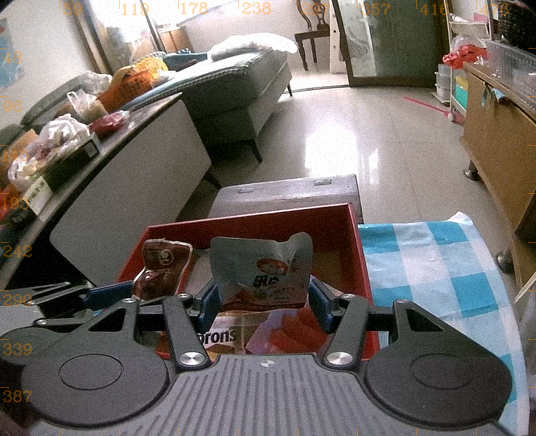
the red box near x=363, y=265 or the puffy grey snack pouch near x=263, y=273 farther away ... red box
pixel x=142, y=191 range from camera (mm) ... 572
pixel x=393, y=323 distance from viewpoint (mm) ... 79
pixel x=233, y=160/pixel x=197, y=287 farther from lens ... pixel x=233, y=160
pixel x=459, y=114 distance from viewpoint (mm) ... 834
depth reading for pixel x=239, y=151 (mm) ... 1108
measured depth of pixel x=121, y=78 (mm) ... 870
